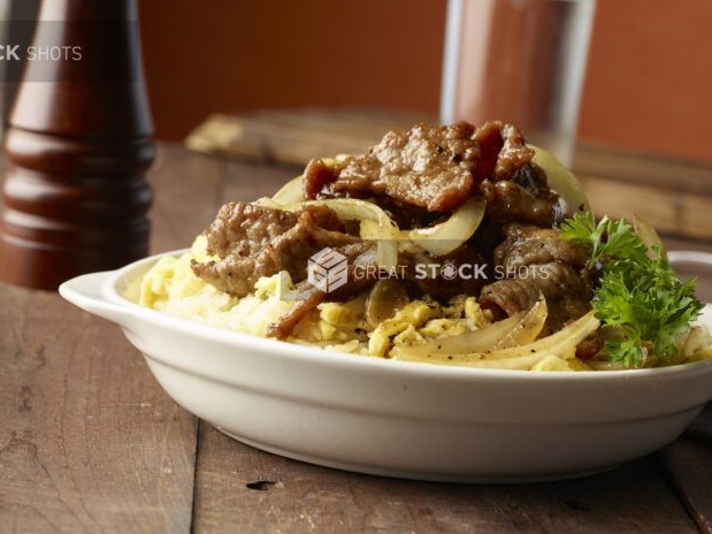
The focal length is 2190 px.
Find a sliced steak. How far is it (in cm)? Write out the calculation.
Position in the image: (422, 167)
Endpoints: (304, 184), (530, 149)
Apparent span = √((530 − 304)² + (184 − 149)²) = 229 px
True span ≈ 7.6 cm
Distance = focal length × true span ÷ apparent span = 2190 × 7.6 ÷ 229 = 72.7 cm
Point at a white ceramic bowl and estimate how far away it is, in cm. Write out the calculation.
Position in the image: (419, 395)
Endpoints: (63, 292), (691, 416)
Apparent span = √((691 − 63)² + (416 − 292)²) = 640 px
True span ≈ 19.7 cm
Distance = focal length × true span ÷ apparent span = 2190 × 19.7 ÷ 640 = 67.4 cm
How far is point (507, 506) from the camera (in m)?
0.680
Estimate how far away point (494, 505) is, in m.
0.680
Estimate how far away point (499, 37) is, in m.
1.098
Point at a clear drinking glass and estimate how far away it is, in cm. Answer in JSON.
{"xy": [521, 21], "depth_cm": 109.7}
